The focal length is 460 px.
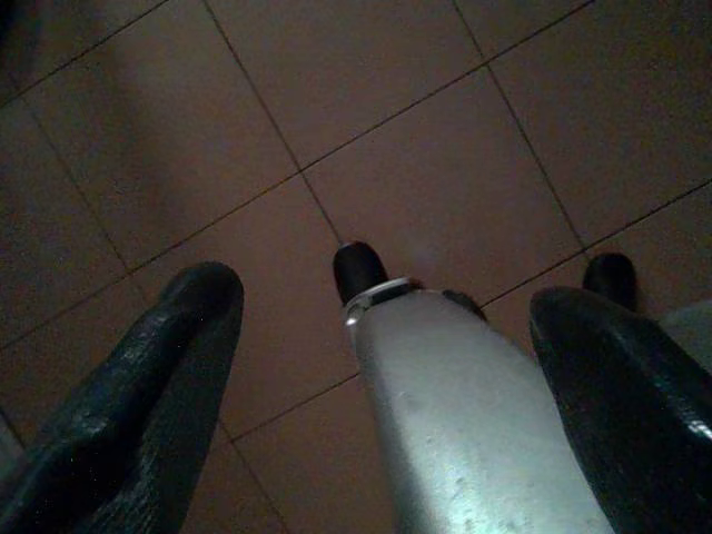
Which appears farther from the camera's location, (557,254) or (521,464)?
(557,254)

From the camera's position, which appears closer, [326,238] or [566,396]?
[566,396]

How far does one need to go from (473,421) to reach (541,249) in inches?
20.68

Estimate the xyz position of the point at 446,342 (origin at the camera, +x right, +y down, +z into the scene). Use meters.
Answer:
(0.034, 0.031, 0.179)

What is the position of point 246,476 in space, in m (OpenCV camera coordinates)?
(-0.177, 0.330, 0.698)

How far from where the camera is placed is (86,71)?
2.090 feet

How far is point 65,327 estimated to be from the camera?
2.238ft

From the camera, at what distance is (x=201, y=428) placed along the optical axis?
78mm

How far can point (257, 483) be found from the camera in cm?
69.8

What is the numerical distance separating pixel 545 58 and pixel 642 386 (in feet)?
2.079

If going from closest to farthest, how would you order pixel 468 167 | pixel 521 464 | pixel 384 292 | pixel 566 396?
pixel 566 396
pixel 521 464
pixel 384 292
pixel 468 167

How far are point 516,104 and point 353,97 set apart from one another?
22.0cm

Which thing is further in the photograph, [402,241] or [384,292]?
[402,241]

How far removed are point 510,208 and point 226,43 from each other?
449 millimetres

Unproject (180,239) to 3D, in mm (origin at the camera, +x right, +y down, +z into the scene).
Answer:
(-262, -36, 660)

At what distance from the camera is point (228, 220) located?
646 mm

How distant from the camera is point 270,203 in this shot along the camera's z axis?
25.06 inches

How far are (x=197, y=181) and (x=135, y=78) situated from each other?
16.8 centimetres

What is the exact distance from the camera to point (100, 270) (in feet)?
2.178

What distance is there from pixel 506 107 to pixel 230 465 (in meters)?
0.662

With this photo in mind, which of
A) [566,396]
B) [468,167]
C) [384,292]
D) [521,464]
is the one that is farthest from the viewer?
[468,167]

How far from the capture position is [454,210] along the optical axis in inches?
24.51

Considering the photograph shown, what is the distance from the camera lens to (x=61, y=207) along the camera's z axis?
0.655 meters
